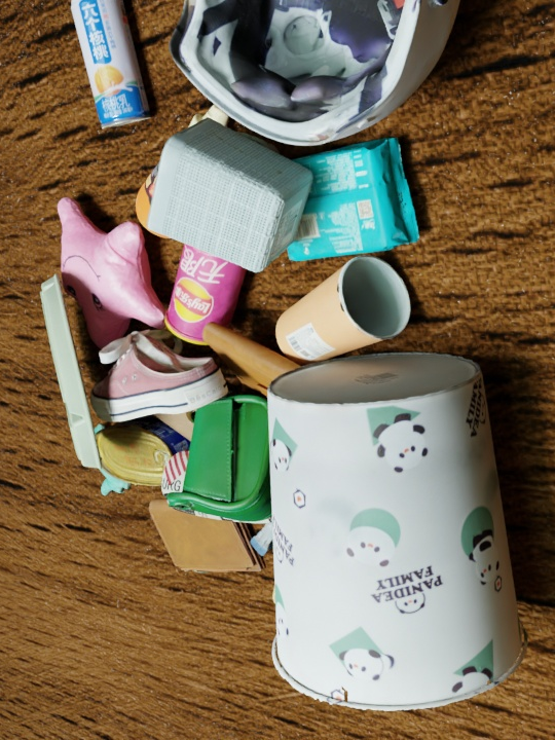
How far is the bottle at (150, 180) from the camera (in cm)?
94.7
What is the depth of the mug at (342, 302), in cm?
87.6
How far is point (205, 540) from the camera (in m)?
1.124
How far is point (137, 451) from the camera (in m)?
1.131
